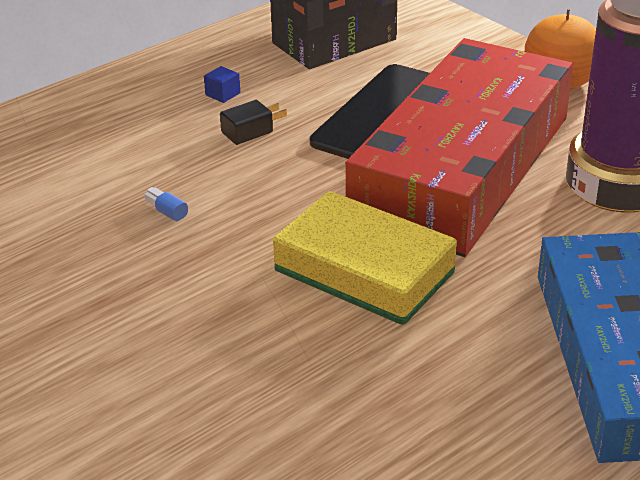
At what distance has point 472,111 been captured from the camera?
36.71 inches

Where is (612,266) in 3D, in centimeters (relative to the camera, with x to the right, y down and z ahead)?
(20.0, 1.8, 80.1)

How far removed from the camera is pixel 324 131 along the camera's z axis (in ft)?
3.29

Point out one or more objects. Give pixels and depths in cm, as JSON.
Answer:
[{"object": "charger", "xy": [249, 121], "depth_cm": 99.5}, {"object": "cube", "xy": [222, 84], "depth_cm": 104.6}]

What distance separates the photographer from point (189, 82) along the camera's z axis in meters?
1.09

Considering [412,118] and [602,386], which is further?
[412,118]

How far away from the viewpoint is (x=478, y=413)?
2.450ft

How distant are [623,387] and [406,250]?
19.2 cm

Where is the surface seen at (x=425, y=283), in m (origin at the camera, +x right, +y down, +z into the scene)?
(0.074, 0.030, 0.820)

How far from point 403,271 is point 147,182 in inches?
10.14

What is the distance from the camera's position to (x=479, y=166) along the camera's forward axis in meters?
0.87

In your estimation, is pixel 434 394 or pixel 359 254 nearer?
pixel 434 394

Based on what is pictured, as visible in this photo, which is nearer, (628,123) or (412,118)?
(628,123)

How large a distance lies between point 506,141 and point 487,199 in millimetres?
50

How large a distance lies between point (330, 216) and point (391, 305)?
9.4 centimetres

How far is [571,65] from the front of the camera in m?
0.99

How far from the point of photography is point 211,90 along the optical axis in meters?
1.06

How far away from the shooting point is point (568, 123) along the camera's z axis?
3.348 feet
